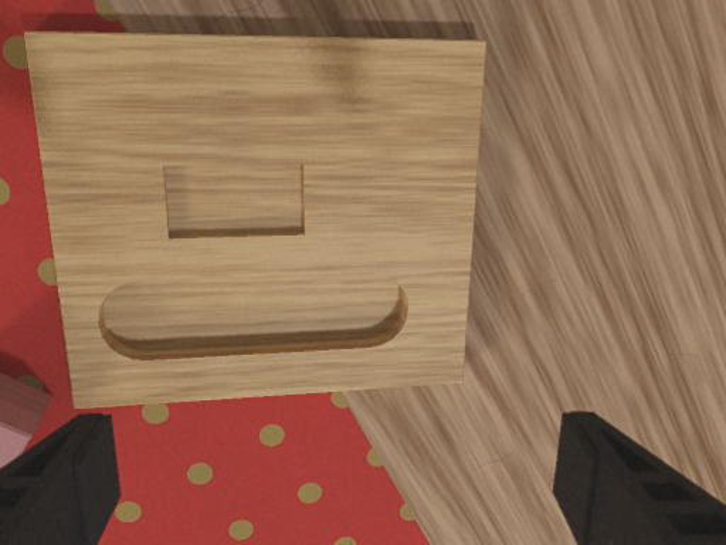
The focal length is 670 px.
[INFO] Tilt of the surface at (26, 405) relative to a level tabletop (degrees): 90
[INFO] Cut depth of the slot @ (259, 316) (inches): 0.3
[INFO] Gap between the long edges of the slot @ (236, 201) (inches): 0.9
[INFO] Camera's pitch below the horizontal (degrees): 69
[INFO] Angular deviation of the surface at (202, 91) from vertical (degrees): 90
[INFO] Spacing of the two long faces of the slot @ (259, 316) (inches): 1.1
